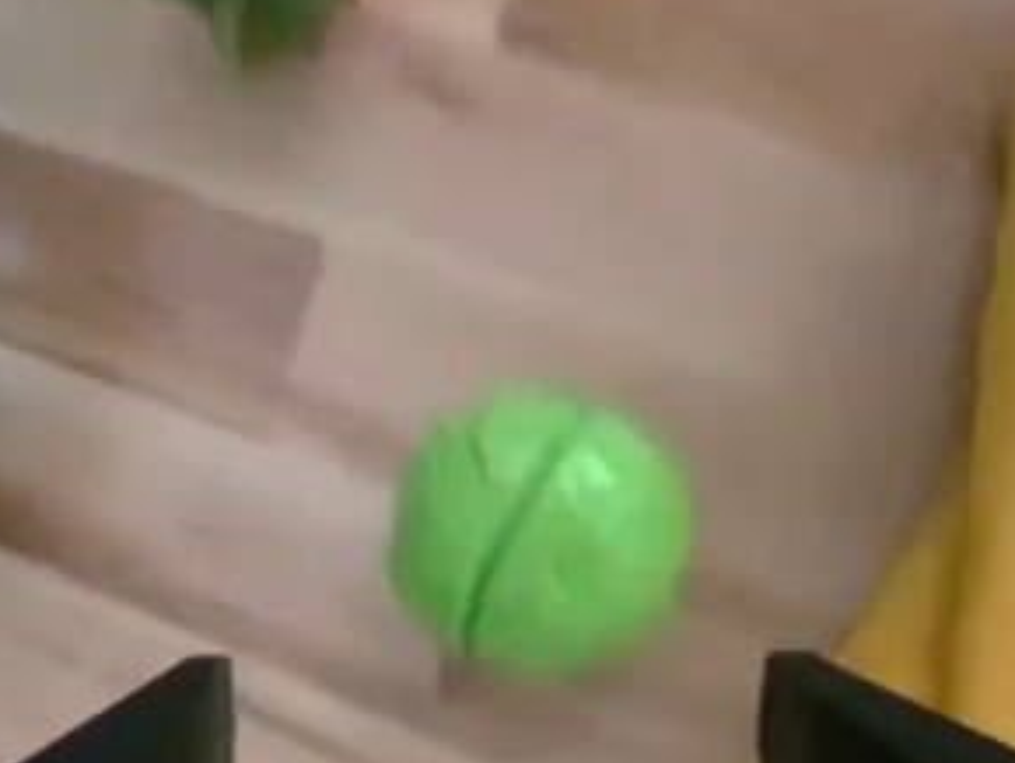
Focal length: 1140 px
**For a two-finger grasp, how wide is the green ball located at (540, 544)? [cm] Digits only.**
4.9

